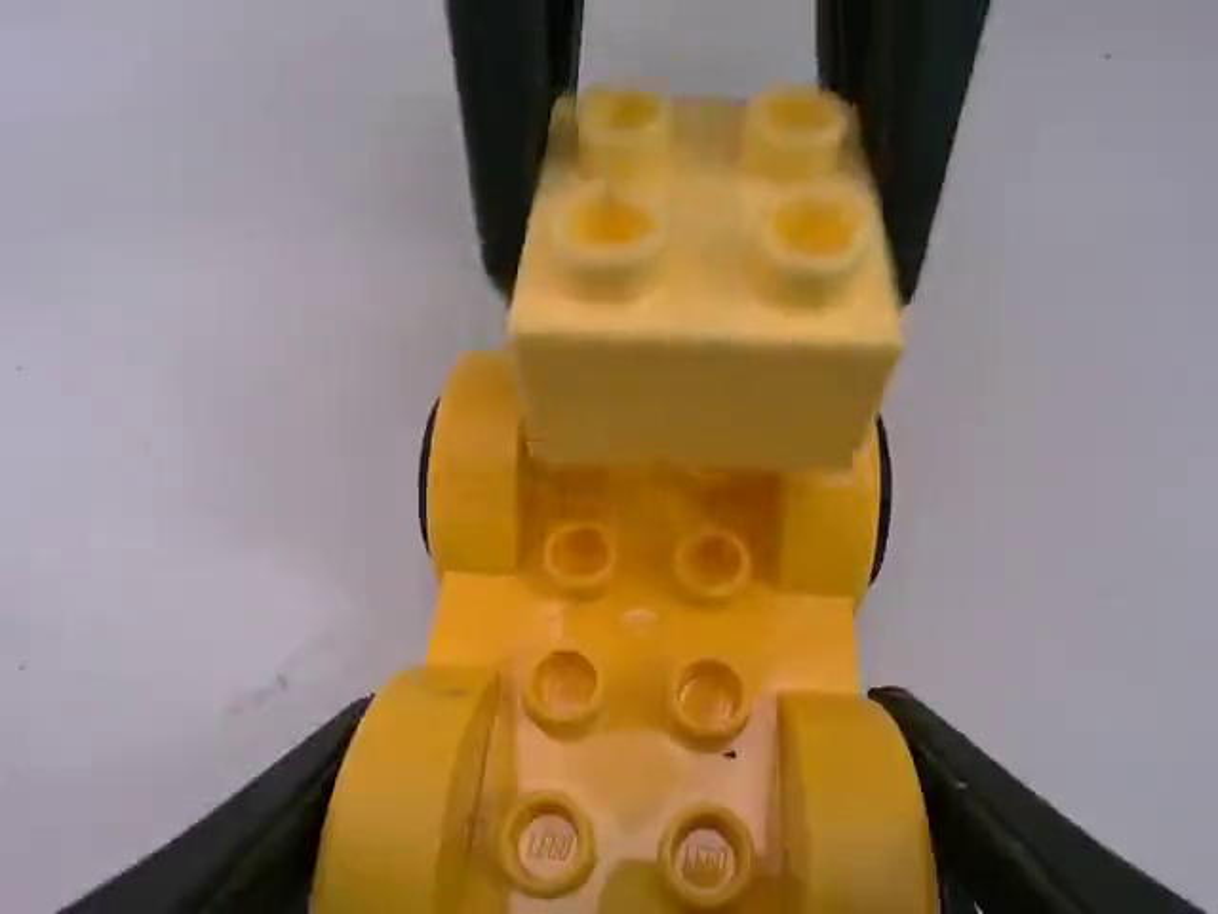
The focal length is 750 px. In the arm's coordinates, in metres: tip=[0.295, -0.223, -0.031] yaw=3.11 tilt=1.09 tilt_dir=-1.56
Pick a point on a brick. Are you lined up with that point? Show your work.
Brick: pixel (703, 393)
Going straight down, the gripper lands at: (629, 734)
Offset right in the picture ≈ 0.010 m
Offset up in the picture ≈ 0.016 m
Picture right, in the arm's axes = (cos(yaw), sin(yaw)) = (cos(3.11), sin(3.11)) = (-1.000, 0.032)
Picture up, in the arm's axes = (-sin(yaw), cos(yaw)) = (-0.032, -1.000)
Move = offset right * picture right + offset up * picture up = 0.010 * (-1.000, 0.032) + 0.016 * (-0.032, -1.000) = (-0.011, -0.016) m
Goal = tip + move = (0.295, -0.223) + (-0.011, -0.016) = (0.284, -0.239) m
Length of the move = sqrt((-0.011)^2 + (-0.016)^2) = 0.019 m
Lined up (within 0.02 m)? 0.019 < 0.02, so yes
